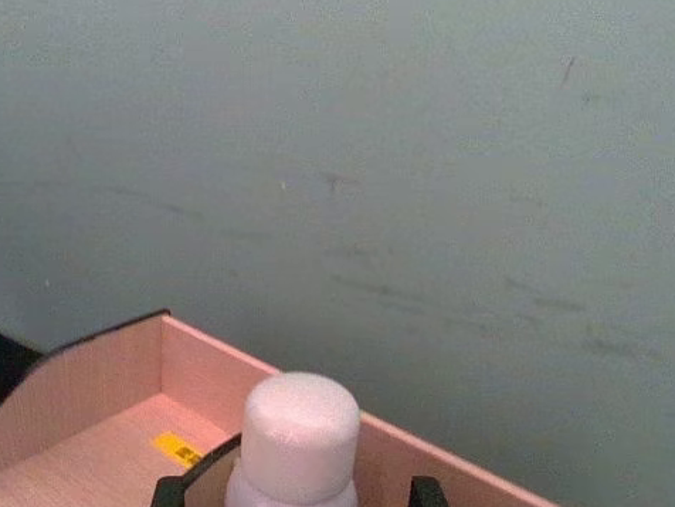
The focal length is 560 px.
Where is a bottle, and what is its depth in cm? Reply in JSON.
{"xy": [292, 494], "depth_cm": 16.2}
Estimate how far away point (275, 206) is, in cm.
34.9
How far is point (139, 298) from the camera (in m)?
0.448
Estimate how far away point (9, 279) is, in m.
0.540
